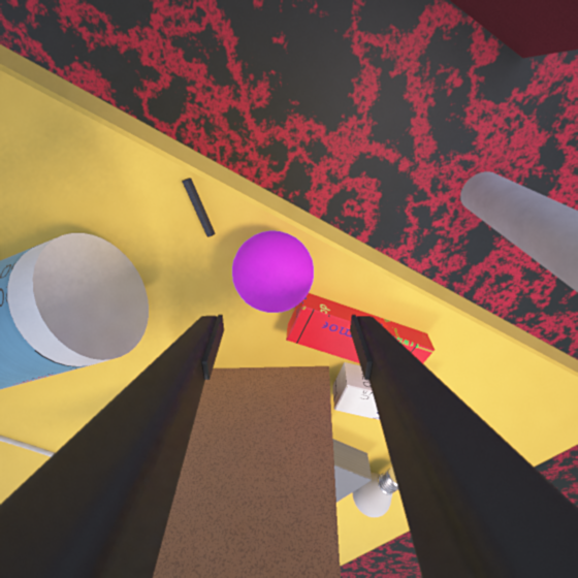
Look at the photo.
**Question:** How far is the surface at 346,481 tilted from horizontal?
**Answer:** 0 deg

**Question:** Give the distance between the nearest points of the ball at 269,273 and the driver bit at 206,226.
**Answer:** 20 mm

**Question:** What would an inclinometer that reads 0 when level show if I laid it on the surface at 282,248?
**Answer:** 65 deg

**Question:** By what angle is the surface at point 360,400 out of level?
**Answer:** 0 deg

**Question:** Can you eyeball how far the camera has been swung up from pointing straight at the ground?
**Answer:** 33 deg

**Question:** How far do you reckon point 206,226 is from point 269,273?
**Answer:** 53 mm

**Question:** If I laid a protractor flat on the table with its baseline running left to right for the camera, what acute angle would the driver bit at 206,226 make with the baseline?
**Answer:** 74 deg

